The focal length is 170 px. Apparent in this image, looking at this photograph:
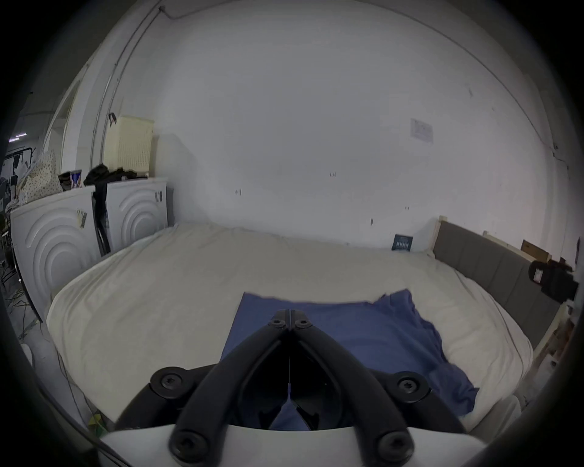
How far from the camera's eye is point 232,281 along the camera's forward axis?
63.8 centimetres

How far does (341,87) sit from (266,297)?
52.54 inches

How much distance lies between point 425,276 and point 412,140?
93.3 cm

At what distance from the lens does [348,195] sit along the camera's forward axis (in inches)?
43.37

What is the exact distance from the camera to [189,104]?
843mm

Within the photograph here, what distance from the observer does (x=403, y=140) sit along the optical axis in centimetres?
93.5

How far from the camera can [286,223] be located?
1.185 metres

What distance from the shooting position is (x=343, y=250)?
1.059 m

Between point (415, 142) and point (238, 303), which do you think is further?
point (415, 142)

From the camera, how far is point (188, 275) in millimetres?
612

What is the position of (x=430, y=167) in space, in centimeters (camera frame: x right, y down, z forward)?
(104.1, -50.7, 96.4)

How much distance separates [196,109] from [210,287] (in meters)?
1.158

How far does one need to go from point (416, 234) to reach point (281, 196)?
1080mm

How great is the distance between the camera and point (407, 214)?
3.582 feet

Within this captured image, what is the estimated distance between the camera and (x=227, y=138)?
0.982 metres

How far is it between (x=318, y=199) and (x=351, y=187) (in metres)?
0.241

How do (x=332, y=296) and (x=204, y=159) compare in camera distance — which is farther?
(x=204, y=159)

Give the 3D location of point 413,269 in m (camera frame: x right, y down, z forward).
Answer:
(0.699, 0.205, 0.826)

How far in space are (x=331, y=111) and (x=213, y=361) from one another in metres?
1.361

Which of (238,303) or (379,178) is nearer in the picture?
(238,303)

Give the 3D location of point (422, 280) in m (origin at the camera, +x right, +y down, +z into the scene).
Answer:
(0.672, 0.241, 0.712)
